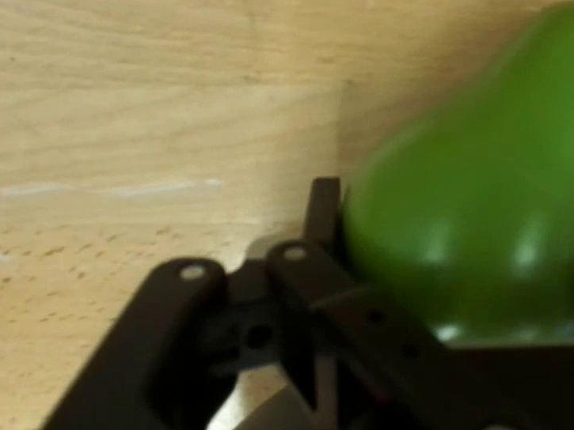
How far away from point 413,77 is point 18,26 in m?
0.11

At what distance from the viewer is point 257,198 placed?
0.18 metres

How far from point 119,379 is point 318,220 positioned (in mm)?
59

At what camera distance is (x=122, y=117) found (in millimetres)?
179

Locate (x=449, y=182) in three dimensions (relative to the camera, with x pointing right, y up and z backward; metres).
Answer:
(0.034, 0.007, -0.120)

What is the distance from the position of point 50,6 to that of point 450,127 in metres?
0.12

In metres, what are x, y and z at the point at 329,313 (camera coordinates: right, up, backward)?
(0.007, -0.015, -0.091)

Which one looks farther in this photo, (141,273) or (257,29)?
(141,273)

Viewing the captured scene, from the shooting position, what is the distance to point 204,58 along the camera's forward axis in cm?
16.6

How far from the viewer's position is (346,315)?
0.296 feet

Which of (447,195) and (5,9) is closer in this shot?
(447,195)

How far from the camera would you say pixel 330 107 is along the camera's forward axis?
0.17 meters

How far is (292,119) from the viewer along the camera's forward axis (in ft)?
0.56

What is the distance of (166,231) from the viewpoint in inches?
7.63

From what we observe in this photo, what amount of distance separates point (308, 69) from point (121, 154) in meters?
0.06

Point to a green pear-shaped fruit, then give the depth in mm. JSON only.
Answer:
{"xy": [500, 176], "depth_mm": 117}

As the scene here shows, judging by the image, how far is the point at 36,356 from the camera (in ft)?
0.75

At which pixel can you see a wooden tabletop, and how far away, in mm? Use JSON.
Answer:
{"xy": [104, 118], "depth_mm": 180}

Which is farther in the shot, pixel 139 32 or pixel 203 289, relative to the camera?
pixel 139 32
